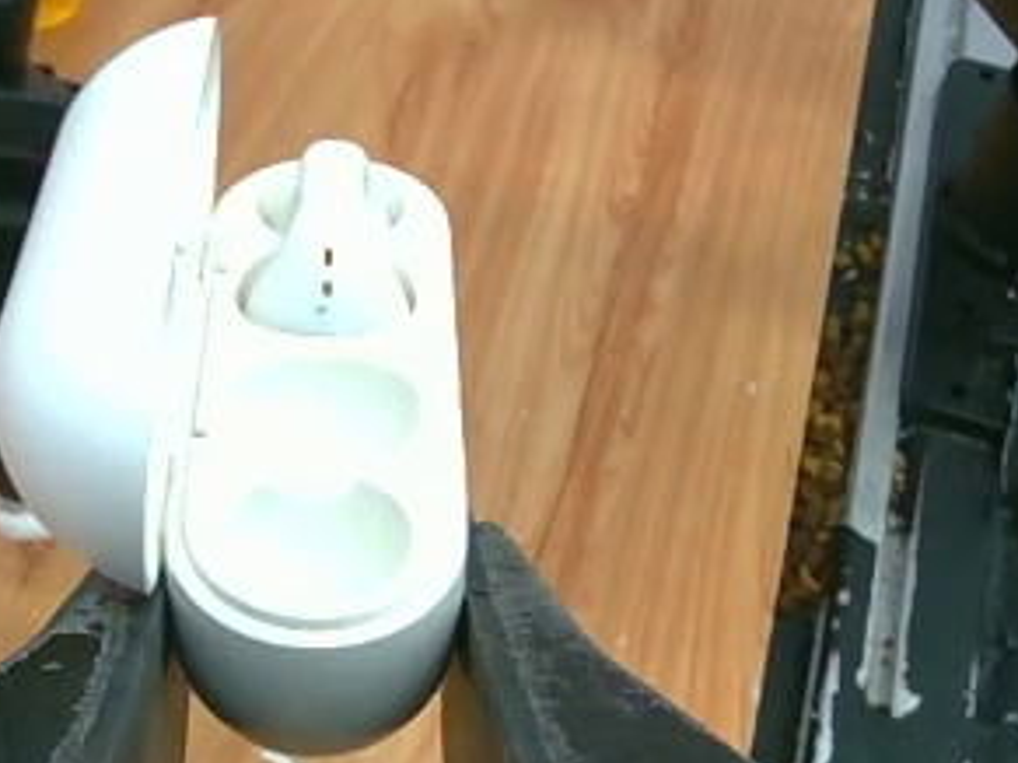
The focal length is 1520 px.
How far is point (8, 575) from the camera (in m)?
0.419
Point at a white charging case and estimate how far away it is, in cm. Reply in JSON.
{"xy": [229, 456], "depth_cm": 12.2}
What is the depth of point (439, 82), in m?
0.583
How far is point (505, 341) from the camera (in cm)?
49.3
